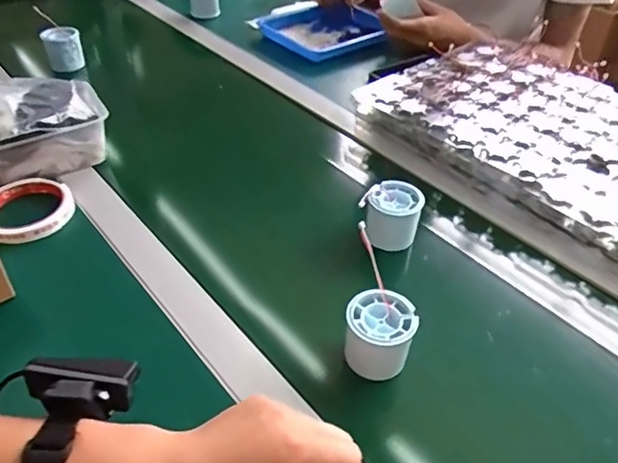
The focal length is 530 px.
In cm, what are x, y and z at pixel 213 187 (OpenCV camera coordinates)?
(-27.1, -12.3, 150.6)

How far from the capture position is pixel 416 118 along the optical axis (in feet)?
2.162

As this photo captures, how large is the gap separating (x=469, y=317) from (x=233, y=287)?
4.023ft

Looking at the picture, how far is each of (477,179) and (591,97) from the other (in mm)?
221

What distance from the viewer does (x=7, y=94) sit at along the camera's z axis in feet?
1.940

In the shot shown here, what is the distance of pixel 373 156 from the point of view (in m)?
0.756

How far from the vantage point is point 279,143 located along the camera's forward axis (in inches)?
57.68

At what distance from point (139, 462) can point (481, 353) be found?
0.451 m

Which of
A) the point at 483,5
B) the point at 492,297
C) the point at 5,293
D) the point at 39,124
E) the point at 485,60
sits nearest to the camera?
the point at 5,293

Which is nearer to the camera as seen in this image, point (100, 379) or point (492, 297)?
point (100, 379)

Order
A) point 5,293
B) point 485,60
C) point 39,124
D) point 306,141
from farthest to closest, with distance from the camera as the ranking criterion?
1. point 306,141
2. point 485,60
3. point 39,124
4. point 5,293

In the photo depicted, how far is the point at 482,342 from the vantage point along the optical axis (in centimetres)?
64.5

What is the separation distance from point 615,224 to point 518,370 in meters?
0.218

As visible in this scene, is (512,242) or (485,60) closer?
(512,242)

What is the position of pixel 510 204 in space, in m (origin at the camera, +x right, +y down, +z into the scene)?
(0.227, -0.030, 0.604)

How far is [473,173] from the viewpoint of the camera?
2.042 feet

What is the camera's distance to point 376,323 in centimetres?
42.8

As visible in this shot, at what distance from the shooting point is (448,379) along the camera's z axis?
65.8 centimetres

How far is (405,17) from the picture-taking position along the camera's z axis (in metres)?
0.865

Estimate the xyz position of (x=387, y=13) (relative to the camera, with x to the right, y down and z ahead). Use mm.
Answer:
(128, -356, 871)

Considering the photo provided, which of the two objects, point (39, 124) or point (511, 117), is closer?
point (39, 124)

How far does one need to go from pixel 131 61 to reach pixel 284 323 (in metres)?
1.004

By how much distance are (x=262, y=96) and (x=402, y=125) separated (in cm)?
77.5
